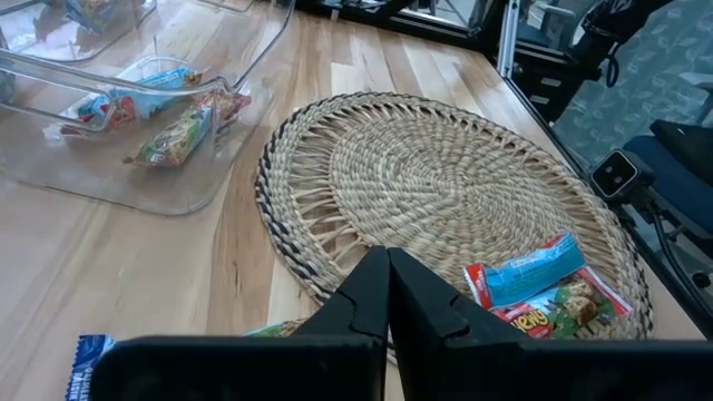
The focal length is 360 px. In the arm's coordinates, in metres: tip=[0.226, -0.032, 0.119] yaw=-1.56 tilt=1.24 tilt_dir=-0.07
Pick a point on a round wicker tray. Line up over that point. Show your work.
Round wicker tray: at (392, 170)
Where the gripper would land: below the picture
Offset right in the picture ≈ 0.046 m
Offset up in the picture ≈ 0.224 m
Picture right, in the arm's axes = (cos(yaw), sin(yaw)) = (cos(-1.56), sin(-1.56)) = (0.011, -1.000)
Picture up, in the arm's axes = (-sin(yaw), cos(yaw)) = (1.000, 0.011)
Move = offset right × picture right + offset up × picture up = 0.046 × (0.011, -1.000) + 0.224 × (1.000, 0.011) = (0.225, -0.044) m
Goal = tip + move = (0.226, -0.032) + (0.225, -0.044) = (0.451, -0.076) m
Length of the move = √(0.225² + (-0.044)²) = 0.229 m
Lined up before the move (within 0.02 m)? 0.229 ≥ 0.02, so no
